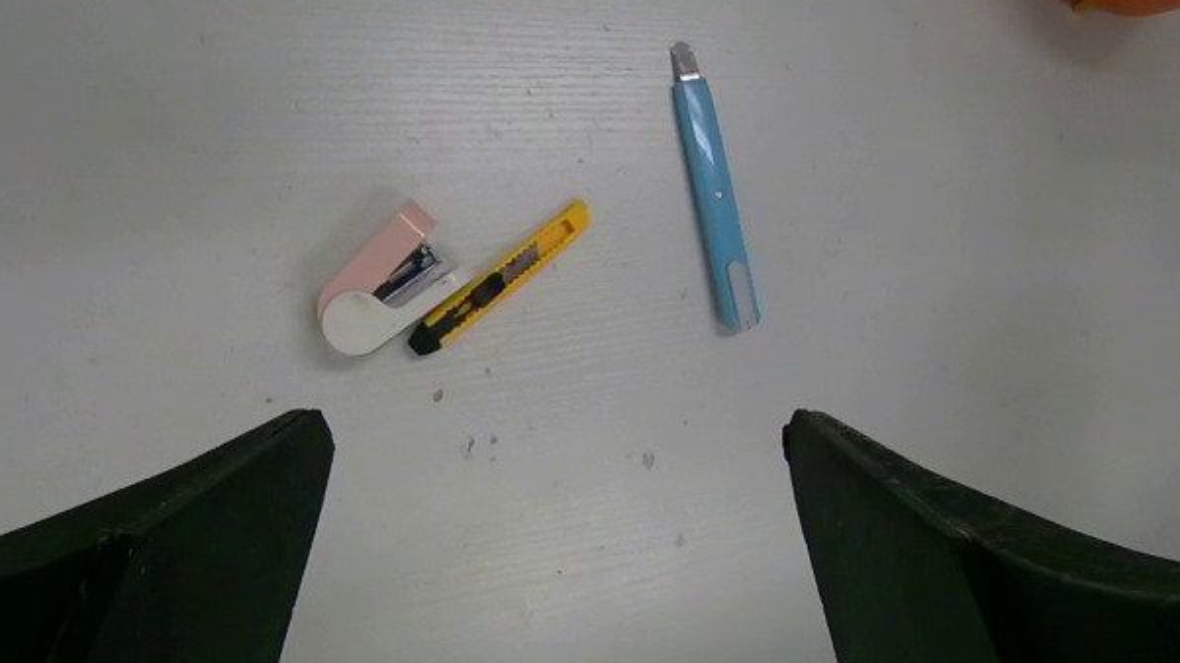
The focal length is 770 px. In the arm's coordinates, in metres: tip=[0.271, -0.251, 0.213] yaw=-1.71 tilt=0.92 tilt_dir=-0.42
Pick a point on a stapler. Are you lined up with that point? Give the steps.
Stapler: pixel (377, 283)
Where the gripper would land, going straight down: (422, 371)
Gap right in the image ≈ -0.020 m
Gap up in the image ≈ 0.038 m
Image right, in the arm's axes = (cos(yaw), sin(yaw)) = (cos(-1.71), sin(-1.71)) = (-0.139, -0.990)
Image up, in the arm's axes = (-sin(yaw), cos(yaw)) = (0.990, -0.139)
Move = gap right * image right + gap up * image up = -0.020 * (-0.139, -0.990) + 0.038 * (0.990, -0.139) = (0.040, 0.015) m
Goal = tip + move = (0.271, -0.251) + (0.040, 0.015) = (0.311, -0.236) m
Distance to move = sqrt(0.040^2 + 0.015^2) = 0.043 m
Lined up (within 0.02 m)? 0.043 >= 0.02, so no
